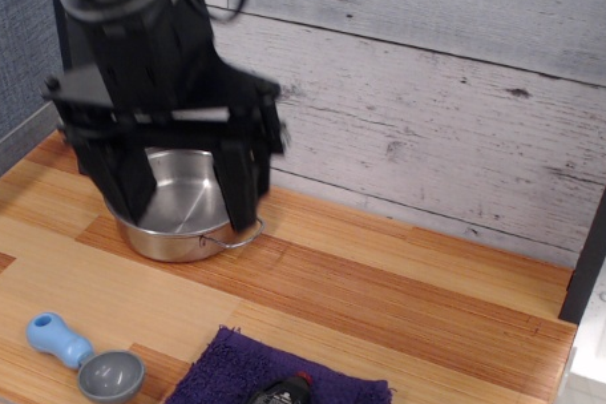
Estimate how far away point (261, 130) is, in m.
0.313
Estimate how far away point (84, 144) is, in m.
0.332
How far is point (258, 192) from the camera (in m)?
0.353
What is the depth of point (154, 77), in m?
0.295
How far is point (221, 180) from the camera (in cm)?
32.3
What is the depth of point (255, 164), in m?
0.320
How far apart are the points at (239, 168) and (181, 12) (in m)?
0.061
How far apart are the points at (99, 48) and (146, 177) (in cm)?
8.6
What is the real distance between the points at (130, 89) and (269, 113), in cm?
5.3
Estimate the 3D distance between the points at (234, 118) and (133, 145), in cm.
5.1
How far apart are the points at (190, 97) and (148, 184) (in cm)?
7.5
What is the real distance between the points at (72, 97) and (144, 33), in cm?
5.5
